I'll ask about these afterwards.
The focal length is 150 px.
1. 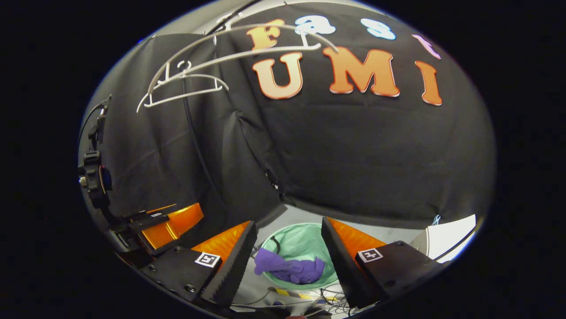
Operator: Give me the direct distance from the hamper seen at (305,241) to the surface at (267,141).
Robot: 82.4 cm.
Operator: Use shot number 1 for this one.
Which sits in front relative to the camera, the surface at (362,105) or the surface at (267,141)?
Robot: The surface at (362,105).
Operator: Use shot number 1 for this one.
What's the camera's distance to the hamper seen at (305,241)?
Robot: 65.1 cm.
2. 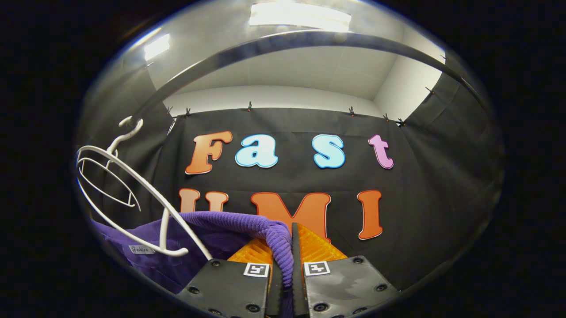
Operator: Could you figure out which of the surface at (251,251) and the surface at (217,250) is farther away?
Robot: The surface at (217,250).
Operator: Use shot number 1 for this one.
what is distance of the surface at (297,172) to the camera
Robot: 105.9 cm.
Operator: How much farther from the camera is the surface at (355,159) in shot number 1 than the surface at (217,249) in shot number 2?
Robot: 65.8 cm.
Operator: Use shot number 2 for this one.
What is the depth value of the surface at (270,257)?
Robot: 7.4 cm.
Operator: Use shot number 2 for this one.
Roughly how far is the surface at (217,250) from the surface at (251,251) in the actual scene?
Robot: 8.4 cm.
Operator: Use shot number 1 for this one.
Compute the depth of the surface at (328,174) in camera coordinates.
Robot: 93.4 cm.
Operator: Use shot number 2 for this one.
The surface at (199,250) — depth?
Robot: 12.3 cm.
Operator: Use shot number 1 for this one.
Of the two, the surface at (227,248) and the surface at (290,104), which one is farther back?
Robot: The surface at (290,104).
